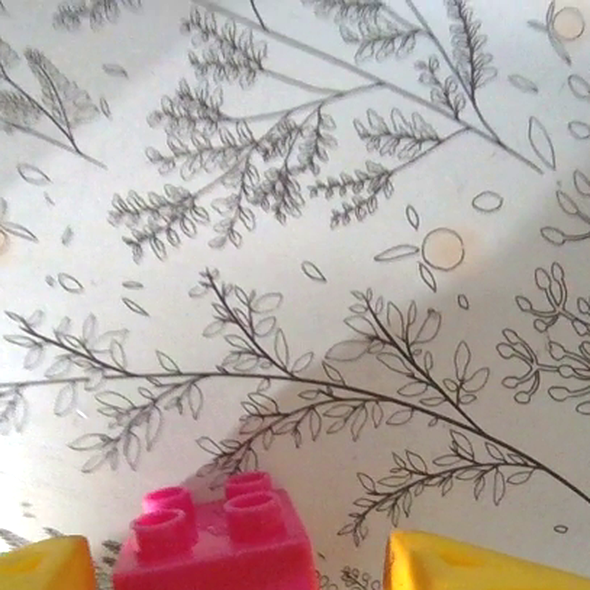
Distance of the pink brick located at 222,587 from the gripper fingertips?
About 0.009 metres

